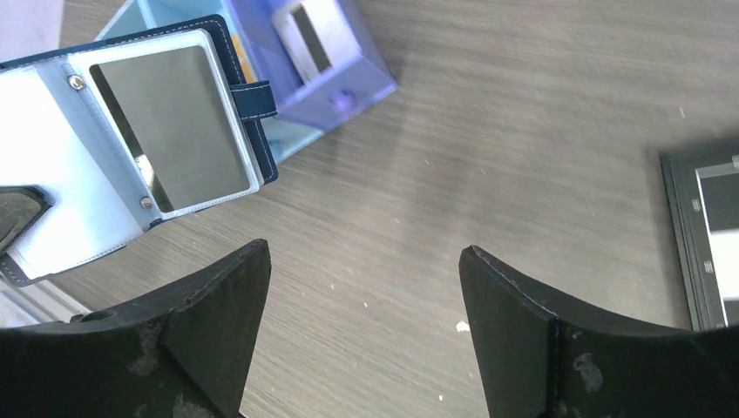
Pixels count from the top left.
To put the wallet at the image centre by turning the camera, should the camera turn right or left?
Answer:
left
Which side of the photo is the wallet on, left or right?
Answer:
left
